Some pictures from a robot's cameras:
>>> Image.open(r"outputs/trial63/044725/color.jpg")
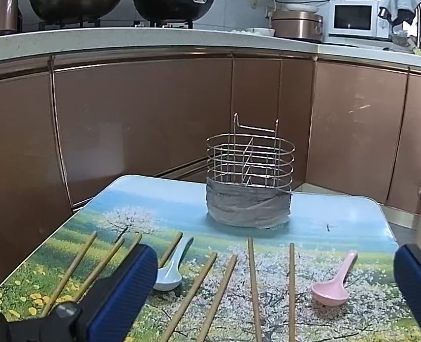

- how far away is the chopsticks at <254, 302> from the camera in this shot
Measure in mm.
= 349
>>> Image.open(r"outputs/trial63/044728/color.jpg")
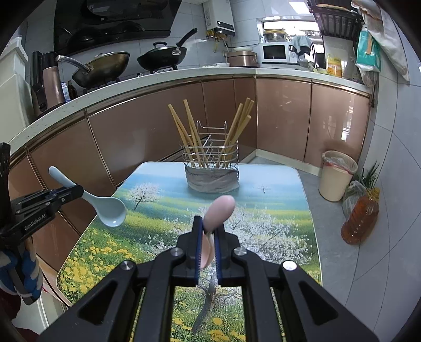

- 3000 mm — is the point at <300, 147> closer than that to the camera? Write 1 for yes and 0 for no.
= 1
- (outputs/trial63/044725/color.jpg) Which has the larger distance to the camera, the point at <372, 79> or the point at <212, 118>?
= point at <372, 79>
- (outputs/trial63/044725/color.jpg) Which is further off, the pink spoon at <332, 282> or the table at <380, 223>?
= table
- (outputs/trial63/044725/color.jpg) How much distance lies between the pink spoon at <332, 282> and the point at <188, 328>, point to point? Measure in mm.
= 194
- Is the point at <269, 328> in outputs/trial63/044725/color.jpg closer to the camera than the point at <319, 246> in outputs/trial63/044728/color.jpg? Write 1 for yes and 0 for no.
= 1
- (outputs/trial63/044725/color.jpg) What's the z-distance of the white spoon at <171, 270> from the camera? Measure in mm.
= 397
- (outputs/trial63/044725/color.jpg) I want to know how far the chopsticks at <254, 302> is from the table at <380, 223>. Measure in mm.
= 302
